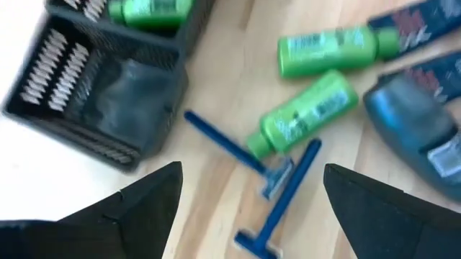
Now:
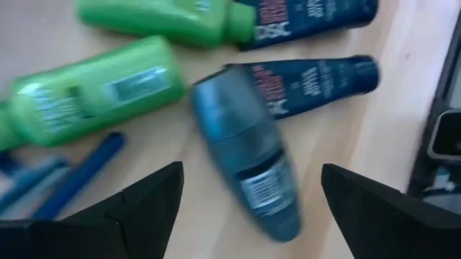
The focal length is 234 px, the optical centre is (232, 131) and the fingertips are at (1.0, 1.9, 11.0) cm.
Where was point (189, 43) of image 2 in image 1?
[350, 68]
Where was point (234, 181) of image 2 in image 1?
[417, 157]
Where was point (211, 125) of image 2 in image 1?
[389, 119]
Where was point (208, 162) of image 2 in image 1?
[384, 149]
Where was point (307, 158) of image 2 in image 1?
out of view
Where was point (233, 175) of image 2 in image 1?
[416, 152]
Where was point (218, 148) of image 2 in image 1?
[398, 134]
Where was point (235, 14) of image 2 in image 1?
[381, 37]
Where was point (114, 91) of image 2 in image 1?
[318, 109]
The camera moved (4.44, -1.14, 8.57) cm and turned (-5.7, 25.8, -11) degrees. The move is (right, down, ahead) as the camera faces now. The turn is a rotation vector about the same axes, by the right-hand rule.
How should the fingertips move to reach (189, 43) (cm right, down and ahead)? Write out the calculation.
Same point in image 1: (350, 68)
Lens distortion: small
With the camera's turn undone = (350, 68) rotated by (5.7, -25.8, 11) degrees = (249, 63)
Shift in x = 249 - 189 = 60 px
Pixels from centre = 249 - 232 = 17 px
Depth = (focal length * move right - pixels from centre * move ahead) / shift = (234 * 4.44 - 17 * 8.57) / 60 = (1038.96 - 145.69) / 60 = 893.27 / 60 = 14.9 cm
Right of the camera = (x - centre x) * depth / focal length = (189 - 232) * 14.9 / 234 = -2.7 cm
Down from the camera = (y - centre y) * depth / focal length = (43 - 131) * 14.9 / 234 = -5.6 cm
Offset = (right, down, depth) - fingertips = (-2.7, -5.6, 14.9) - (1.0, 1.9, 11.0) = (-3.7, -7.5, 3.9) cm
Between the fingers? no
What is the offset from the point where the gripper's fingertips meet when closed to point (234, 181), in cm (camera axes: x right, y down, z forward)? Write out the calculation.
Same point in image 1: (417, 157)
Lens distortion: small
With the camera's turn undone = (417, 157) rotated by (5.7, -25.8, 11) degrees = (279, 150)
Shift in x = 279 - 234 = 45 px
Pixels from centre = 279 - 232 = 47 px
Depth = (focal length * move right - pixels from centre * move ahead) / shift = (234 * 4.44 - 47 * 8.57) / 45 = (1038.96 - 402.79) / 45 = 636.17 / 45 = 14.1 cm
Right of the camera = (x - centre x) * depth / focal length = (234 - 232) * 14.1 / 234 = 0.1 cm
Down from the camera = (y - centre y) * depth / focal length = (181 - 131) * 14.1 / 234 = 3.0 cm
Offset = (right, down, depth) - fingertips = (0.1, 3.0, 14.1) - (1.0, 1.9, 11.0) = (-0.9, 1.1, 3.1) cm
Between the fingers? no
